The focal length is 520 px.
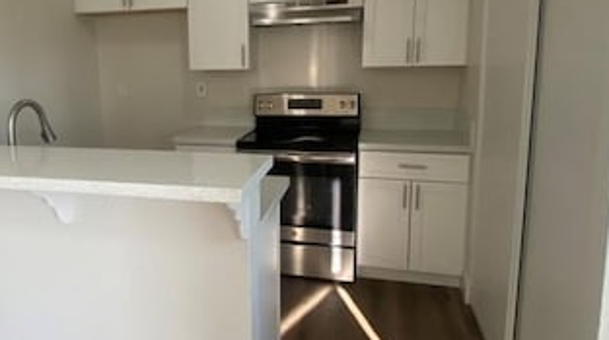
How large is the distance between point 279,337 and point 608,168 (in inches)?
63.9

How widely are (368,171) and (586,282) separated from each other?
1.75m

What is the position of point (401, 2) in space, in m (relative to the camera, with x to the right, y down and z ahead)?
(0.56, -1.04, 3.28)

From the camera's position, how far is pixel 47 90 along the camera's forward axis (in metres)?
3.20

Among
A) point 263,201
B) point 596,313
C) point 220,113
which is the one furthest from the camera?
point 220,113

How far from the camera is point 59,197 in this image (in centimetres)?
148

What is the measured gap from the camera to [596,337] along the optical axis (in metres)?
1.49

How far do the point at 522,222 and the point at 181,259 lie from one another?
1400mm

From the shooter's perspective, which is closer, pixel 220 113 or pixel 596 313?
pixel 596 313

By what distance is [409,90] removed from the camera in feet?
12.1

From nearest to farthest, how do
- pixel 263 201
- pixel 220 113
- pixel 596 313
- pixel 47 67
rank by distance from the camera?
pixel 596 313 → pixel 263 201 → pixel 47 67 → pixel 220 113

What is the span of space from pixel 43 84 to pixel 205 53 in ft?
3.66

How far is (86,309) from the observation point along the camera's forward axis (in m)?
1.68

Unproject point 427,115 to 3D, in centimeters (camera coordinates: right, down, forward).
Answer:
(79, -38, 372)

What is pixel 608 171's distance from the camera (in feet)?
4.60

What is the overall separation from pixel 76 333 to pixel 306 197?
1793 mm

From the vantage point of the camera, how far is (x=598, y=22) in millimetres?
1537

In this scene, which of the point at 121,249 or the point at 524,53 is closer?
the point at 121,249

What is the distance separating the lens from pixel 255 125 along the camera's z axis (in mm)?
3807

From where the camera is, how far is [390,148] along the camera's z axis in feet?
10.5

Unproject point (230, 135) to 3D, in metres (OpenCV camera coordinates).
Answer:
(-0.54, -0.25, 3.57)

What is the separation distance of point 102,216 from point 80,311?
367mm
